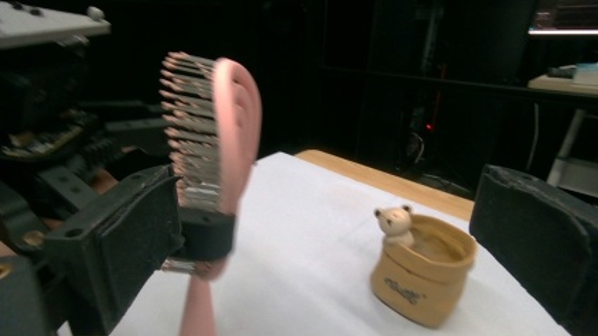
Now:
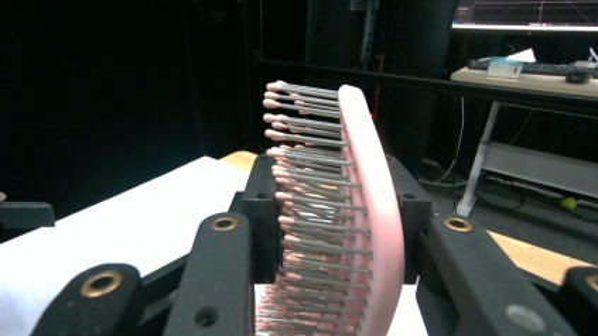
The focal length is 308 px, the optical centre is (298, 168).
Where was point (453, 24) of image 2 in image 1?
[530, 30]
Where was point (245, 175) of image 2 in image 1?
[322, 171]
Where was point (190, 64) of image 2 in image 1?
[256, 70]
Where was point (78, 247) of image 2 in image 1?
hidden
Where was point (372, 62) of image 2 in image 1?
[433, 72]
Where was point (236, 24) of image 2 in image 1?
[301, 33]
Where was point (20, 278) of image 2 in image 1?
hidden
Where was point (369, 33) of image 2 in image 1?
[431, 42]
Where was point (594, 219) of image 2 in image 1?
out of view
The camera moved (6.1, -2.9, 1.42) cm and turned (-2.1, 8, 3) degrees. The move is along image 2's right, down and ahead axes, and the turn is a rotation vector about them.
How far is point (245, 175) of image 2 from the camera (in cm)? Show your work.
In image 1: (322, 171)
Lens distortion: small
With the camera's turn undone = (322, 171) rotated by (2.1, -8, -3) degrees = (279, 160)
Parallax in x = 279 - 245 = 34 px
Pixels from centre = 279 - 298 = -19 px
Depth = (focal length * move right - pixels from centre * move ahead) / parallax = (308 * 6.1 - (-19) * 1.42) / 34 = (1878.8 - (-26.98)) / 34 = 1905.78 / 34 = 56.1 cm
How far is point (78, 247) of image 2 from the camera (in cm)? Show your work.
In image 1: hidden, so can't triangulate
Depth ≈ 39.3 cm
